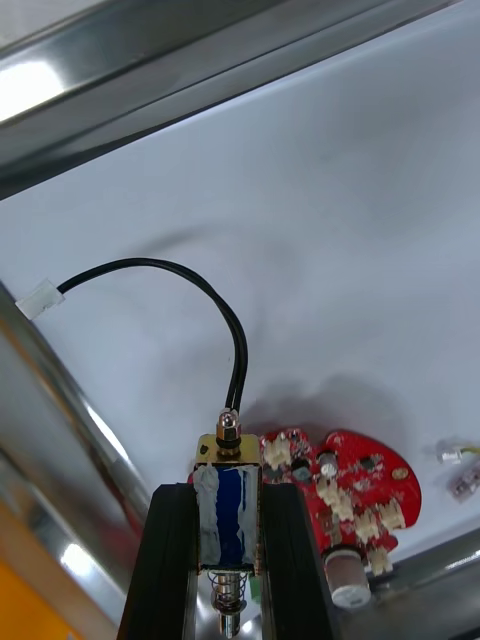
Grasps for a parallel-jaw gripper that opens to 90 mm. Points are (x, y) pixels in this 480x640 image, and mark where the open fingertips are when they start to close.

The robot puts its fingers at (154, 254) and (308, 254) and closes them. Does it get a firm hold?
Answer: No

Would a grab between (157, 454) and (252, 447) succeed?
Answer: No

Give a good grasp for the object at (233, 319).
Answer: [[163, 357], [305, 353]]

